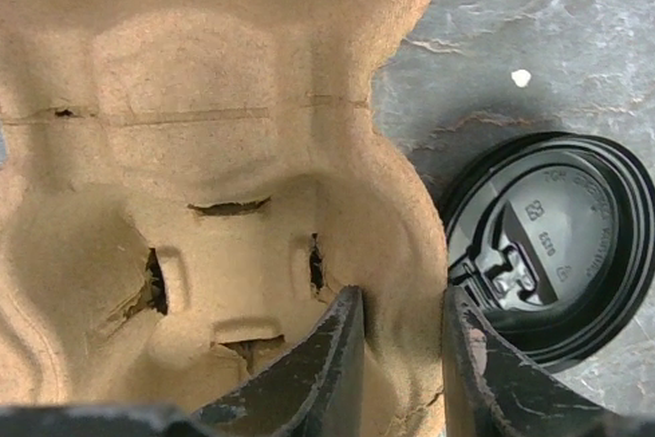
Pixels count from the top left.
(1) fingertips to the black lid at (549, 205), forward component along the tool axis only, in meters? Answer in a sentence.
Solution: Along the gripper's pointing direction, the black lid at (549, 205) lies ahead of the fingertips by 0.061 meters.
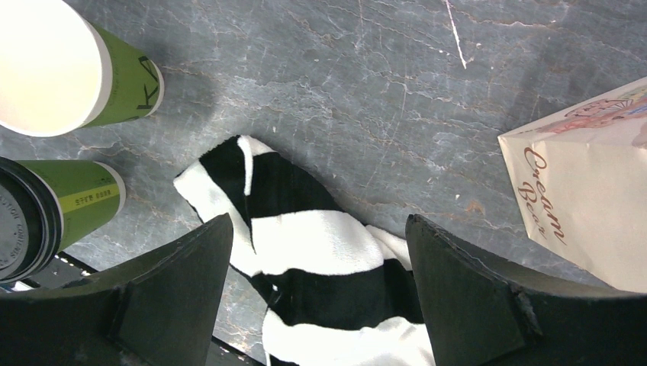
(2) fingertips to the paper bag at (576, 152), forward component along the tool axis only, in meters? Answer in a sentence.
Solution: Along the gripper's pointing direction, the paper bag at (576, 152) lies ahead of the fingertips by 0.073 meters.
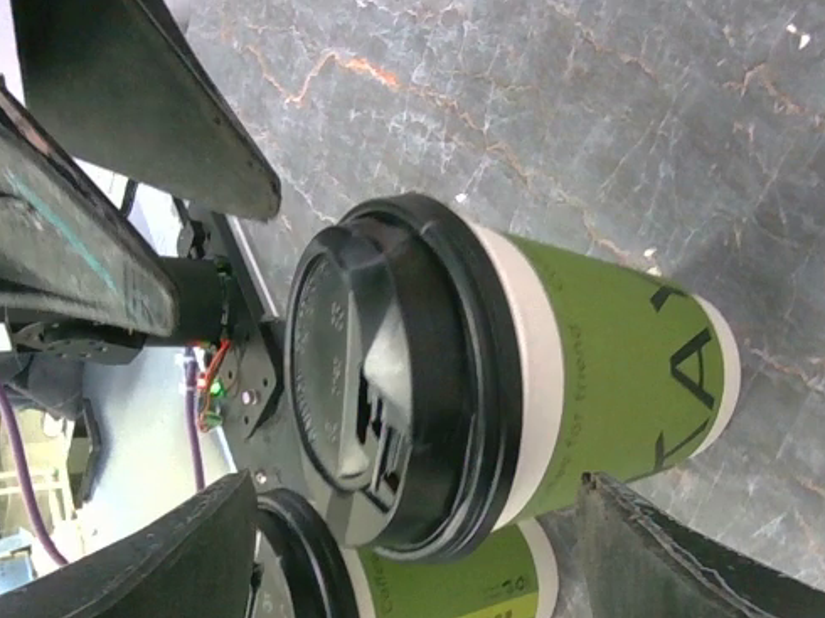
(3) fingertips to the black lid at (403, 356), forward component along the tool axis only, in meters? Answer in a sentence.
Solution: Along the gripper's pointing direction, the black lid at (403, 356) lies ahead of the fingertips by 0.019 meters.
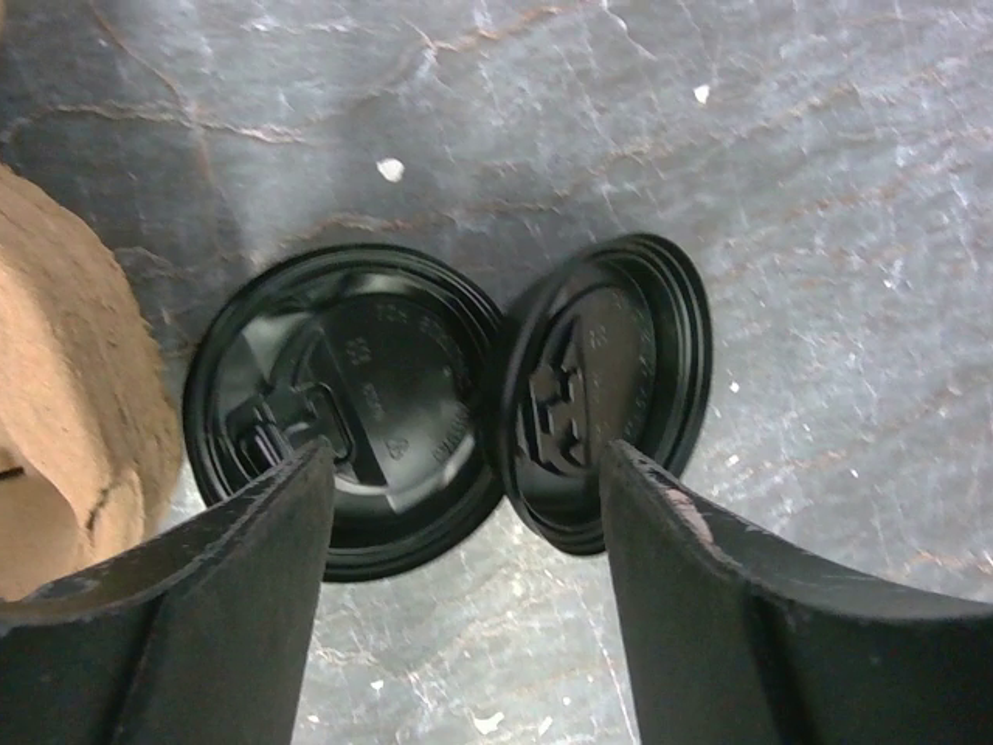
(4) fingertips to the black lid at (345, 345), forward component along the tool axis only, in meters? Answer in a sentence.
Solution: Along the gripper's pointing direction, the black lid at (345, 345) lies ahead of the fingertips by 0.045 meters.
